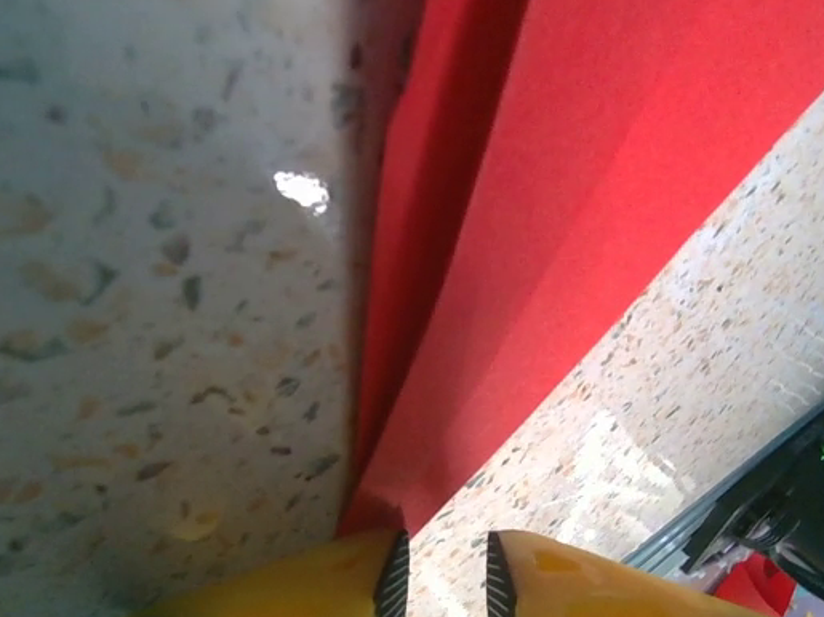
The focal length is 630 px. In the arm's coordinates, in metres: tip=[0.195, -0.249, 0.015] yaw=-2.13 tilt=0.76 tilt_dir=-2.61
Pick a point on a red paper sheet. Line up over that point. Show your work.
Red paper sheet: pixel (661, 67)
Spot straight below the gripper: (413, 523)
Gap right in the image ≈ 0.037 m
Gap up in the image ≈ 0.062 m
Image right, in the arm's axes = (cos(yaw), sin(yaw)) = (cos(-2.13), sin(-2.13)) = (-0.531, -0.848)
Image up, in the arm's axes = (-sin(yaw), cos(yaw)) = (0.848, -0.531)
Move = gap right · image right + gap up · image up = 0.037 · (-0.531, -0.848) + 0.062 · (0.848, -0.531) = (0.033, -0.064) m
Goal = tip + move = (0.195, -0.249) + (0.033, -0.064) = (0.228, -0.313) m
Length of the move = √(0.033² + (-0.064)²) = 0.072 m
Lined up before moving (within 0.02 m)? 0.072 ≥ 0.02, so no
